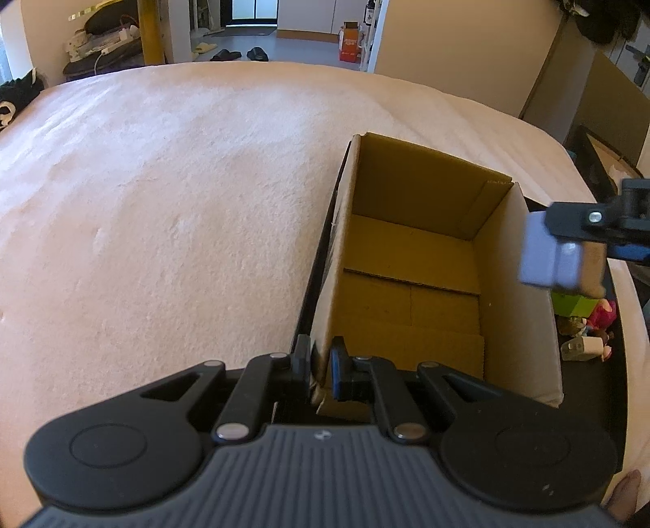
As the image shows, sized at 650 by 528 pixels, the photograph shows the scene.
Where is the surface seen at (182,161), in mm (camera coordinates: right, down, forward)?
(-172, -134, 331)

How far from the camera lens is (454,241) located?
274mm

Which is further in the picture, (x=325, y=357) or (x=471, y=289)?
(x=471, y=289)

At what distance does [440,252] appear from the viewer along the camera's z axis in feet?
0.871

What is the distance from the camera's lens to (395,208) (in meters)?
0.264

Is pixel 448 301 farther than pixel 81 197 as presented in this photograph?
No

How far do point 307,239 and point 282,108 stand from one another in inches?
10.79

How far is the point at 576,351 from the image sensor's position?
0.720ft

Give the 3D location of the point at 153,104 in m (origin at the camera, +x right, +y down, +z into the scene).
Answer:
(-0.303, -0.299, 0.425)

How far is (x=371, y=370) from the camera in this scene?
0.308 feet

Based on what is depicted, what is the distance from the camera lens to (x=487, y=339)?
0.217m

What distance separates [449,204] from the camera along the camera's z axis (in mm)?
246

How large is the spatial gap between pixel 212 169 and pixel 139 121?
0.746ft

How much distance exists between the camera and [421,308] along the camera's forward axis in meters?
0.236

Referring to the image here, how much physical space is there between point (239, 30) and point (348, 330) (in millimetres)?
3119

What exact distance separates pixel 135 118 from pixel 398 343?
0.517 metres

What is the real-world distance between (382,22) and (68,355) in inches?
63.01

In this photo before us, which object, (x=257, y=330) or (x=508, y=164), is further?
(x=508, y=164)

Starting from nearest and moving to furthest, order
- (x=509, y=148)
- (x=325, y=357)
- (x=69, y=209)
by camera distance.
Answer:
1. (x=325, y=357)
2. (x=69, y=209)
3. (x=509, y=148)

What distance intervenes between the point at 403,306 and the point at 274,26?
310.5 cm

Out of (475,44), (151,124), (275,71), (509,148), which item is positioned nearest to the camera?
(151,124)

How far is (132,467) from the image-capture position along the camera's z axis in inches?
1.62

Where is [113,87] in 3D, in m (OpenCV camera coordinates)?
(-0.484, -0.428, 0.484)
